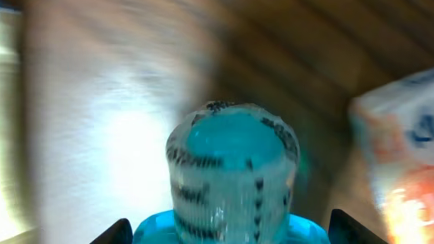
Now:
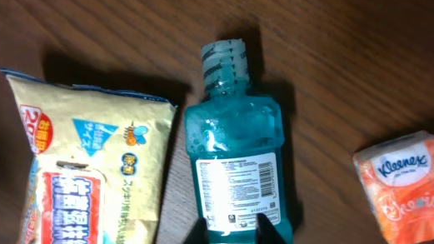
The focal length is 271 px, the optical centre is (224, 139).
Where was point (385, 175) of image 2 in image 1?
[420, 144]
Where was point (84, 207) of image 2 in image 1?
out of view
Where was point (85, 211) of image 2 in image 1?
out of view
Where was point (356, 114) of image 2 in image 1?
[366, 18]
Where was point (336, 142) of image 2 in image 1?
[322, 79]
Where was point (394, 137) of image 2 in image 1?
[431, 66]
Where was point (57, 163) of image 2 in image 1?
out of view
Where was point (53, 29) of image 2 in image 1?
out of view
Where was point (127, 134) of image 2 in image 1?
out of view
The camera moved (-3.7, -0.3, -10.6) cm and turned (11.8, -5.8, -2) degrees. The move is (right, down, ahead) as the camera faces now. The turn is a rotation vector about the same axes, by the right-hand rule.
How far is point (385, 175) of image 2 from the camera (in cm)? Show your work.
Match in image 1: (420, 144)
Lens distortion: small
Corrected for the turn = (420, 144) rotated by (-11.8, 5.8, 2) degrees = (471, 212)
Shift in x = 471 − 385 = 86 px
Pixels from centre = 471 − 224 = 247 px
Depth = (focal length × move right − pixels from centre × move ahead) ÷ shift = (271 × (-3.7) − 247 × (-10.6)) ÷ 86 = (-1002.7 − (-2618.2)) ÷ 86 = 1615.5 ÷ 86 = 18.8 cm
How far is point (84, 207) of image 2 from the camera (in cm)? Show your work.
Match in image 1: out of view, so can't triangulate
Depth by eye ≈ 21.9 cm
